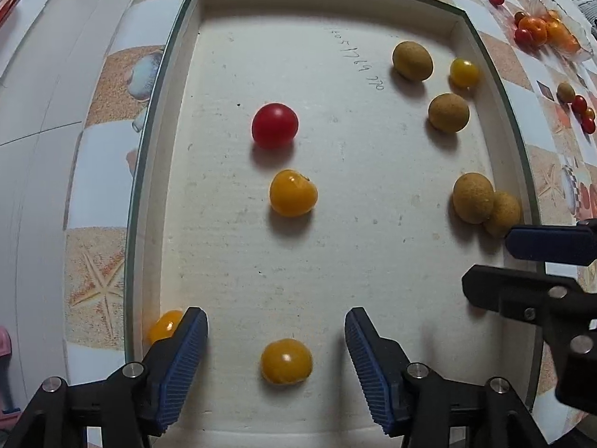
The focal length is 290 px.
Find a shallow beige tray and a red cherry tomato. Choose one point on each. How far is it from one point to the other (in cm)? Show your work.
Shallow beige tray: at (382, 242), depth ≈ 14.3 cm
Red cherry tomato: at (274, 124), depth ≈ 13.3 cm
Difference in the image plane ≈ 7.9 cm
Depth difference = 14.3 - 13.3 = 1.0 cm
Distance = √(difference in the image plane² + depth difference²) = √(7.9² + 1.0²) = 8.0 cm
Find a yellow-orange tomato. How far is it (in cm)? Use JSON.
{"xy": [287, 360], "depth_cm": 11.8}
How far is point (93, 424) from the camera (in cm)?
5.5
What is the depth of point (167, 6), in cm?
17.1
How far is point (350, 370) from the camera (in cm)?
13.3
